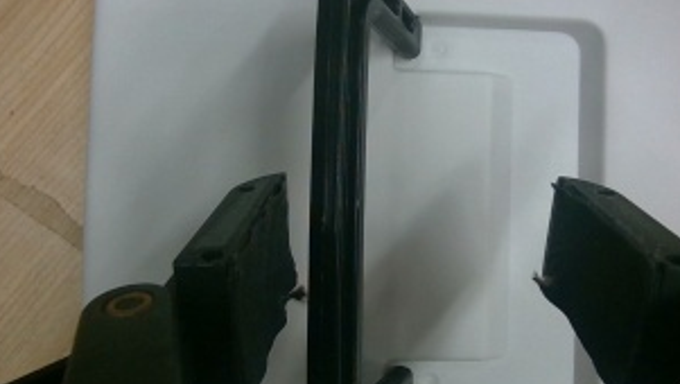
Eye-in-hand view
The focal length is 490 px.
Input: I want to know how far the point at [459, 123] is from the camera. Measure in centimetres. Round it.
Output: Roughly 15 cm from the viewpoint.
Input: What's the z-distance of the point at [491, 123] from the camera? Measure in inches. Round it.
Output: 6 in or so.
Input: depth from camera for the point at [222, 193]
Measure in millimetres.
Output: 147 mm from the camera.
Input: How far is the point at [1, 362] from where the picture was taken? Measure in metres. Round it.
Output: Maybe 0.17 m.
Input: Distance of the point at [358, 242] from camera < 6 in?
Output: yes
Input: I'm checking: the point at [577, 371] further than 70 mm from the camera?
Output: yes
